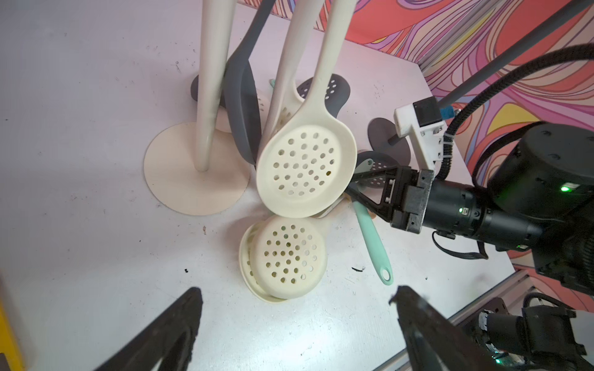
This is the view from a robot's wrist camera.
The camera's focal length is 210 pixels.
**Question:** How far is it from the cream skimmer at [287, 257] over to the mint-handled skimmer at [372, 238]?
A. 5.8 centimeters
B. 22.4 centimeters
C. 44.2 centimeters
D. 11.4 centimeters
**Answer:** D

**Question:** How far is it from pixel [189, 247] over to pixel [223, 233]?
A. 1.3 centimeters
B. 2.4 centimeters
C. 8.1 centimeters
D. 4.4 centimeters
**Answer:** D

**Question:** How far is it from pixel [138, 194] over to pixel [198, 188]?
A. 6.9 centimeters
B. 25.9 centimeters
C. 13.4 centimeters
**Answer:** A

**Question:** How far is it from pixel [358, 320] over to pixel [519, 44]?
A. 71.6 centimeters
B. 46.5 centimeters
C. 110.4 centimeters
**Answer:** B

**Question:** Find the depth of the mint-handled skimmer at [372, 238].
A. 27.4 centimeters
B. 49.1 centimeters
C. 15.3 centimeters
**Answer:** A

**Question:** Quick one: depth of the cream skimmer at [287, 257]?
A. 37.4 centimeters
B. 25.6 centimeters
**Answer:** B

